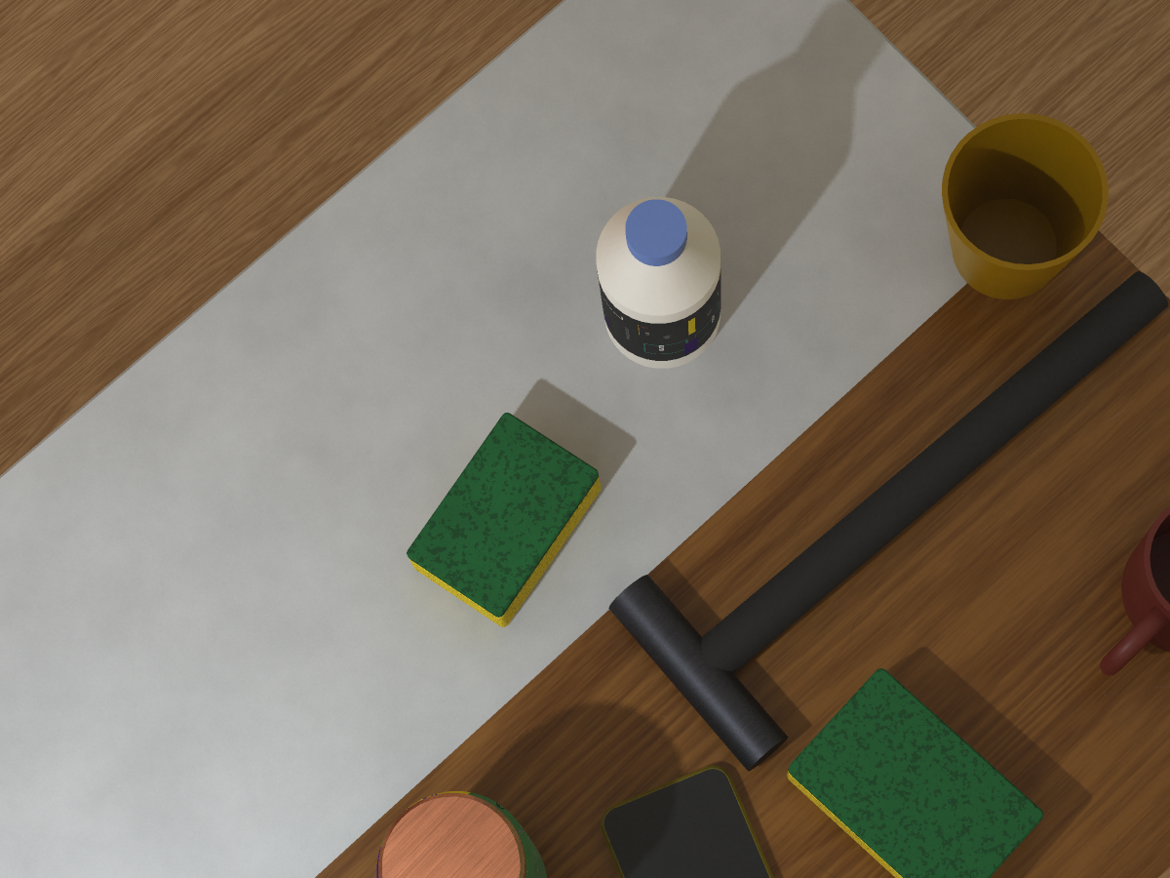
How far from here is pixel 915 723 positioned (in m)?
1.325

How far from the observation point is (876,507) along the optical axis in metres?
1.359

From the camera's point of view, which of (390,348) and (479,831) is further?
(390,348)

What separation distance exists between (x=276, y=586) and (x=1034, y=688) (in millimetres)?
398

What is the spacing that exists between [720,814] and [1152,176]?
3.256ft

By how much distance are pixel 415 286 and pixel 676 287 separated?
183 mm

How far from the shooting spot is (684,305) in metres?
1.315

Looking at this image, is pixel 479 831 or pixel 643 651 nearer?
pixel 479 831

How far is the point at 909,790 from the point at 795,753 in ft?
0.221

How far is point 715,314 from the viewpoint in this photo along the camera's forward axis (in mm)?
1374

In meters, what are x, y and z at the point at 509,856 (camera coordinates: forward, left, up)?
(1.223, 0.035, -0.193)

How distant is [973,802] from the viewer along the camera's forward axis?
1.314 meters

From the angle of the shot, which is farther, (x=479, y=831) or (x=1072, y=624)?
(x=1072, y=624)

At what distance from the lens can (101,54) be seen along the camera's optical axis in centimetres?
223.1

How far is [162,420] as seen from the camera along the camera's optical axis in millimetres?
1417

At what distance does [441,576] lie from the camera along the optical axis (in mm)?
1352

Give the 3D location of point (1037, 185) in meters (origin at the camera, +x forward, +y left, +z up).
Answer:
(1.396, -0.239, 0.134)

